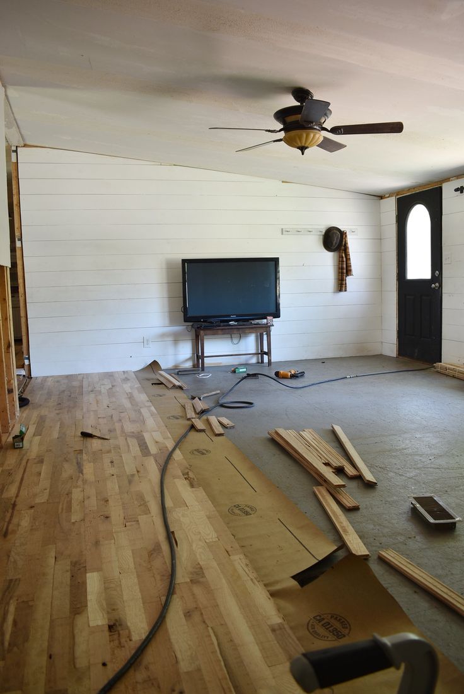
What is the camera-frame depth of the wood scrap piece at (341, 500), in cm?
293.4
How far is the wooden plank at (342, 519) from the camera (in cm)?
261.2
